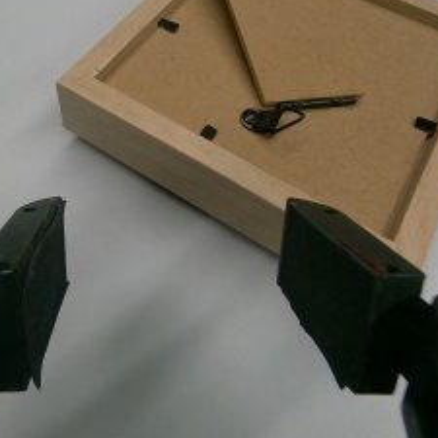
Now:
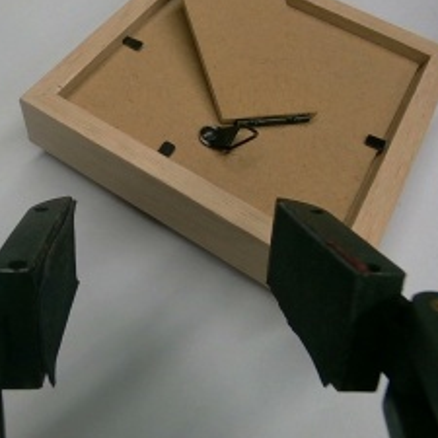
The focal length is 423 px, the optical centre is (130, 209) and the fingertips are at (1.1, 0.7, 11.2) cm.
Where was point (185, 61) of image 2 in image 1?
[224, 43]
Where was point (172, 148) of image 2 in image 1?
[214, 132]
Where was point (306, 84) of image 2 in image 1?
[351, 65]
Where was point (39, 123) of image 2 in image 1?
[76, 107]
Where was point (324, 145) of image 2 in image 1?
[371, 127]
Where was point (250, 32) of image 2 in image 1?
[291, 11]
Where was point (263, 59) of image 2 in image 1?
[306, 39]
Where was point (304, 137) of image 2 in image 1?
[350, 120]
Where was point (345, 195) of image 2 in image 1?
[396, 179]
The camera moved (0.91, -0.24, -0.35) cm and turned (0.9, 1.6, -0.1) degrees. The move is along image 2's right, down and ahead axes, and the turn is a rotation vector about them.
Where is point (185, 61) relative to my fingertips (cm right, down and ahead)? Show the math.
In image 1: (224, 43)
Lens distortion: small
Without the rotation = (224, 43) rotated by (-0.9, -1.6, 0.1) degrees = (211, 52)
Disparity in x = 211 − 185 = 26 px
Pixels from centre = 211 − 130 = 81 px
Depth = (focal length × move right − pixels from centre × move ahead) / disparity = (423 × 0.91 − 81 × (-0.35)) / 26 = (384.93 − (-28.35)) / 26 = 413.28 / 26 = 15.9 cm
Right of the camera = (x − centre x) × depth / focal length = (185 − 130) × 15.9 / 423 = 2.1 cm
Down from the camera = (y − centre y) × depth / focal length = (61 − 209) × 15.9 / 423 = -5.6 cm
Offset = (right, down, depth) − fingertips = (2.1, -5.6, 15.9) − (1.1, 0.7, 11.2) = (1.0, -6.3, 4.7) cm
Between the fingers? no
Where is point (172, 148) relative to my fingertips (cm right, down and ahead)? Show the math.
In image 1: (214, 132)
Lens distortion: small
Without the rotation = (214, 132) rotated by (-0.9, -1.6, 0.1) degrees = (202, 139)
Disparity in x = 202 − 172 = 30 px
Pixels from centre = 202 − 130 = 72 px
Depth = (focal length × move right − pixels from centre × move ahead) / disparity = (423 × 0.91 − 72 × (-0.35)) / 30 = (384.93 − (-25.2)) / 30 = 410.13 / 30 = 13.7 cm
Right of the camera = (x − centre x) × depth / focal length = (172 − 130) × 13.7 / 423 = 1.4 cm
Down from the camera = (y − centre y) × depth / focal length = (148 − 209) × 13.7 / 423 = -2.0 cm
Offset = (right, down, depth) − fingertips = (1.4, -2.0, 13.7) − (1.1, 0.7, 11.2) = (0.3, -2.7, 2.5) cm
Between the fingers? no
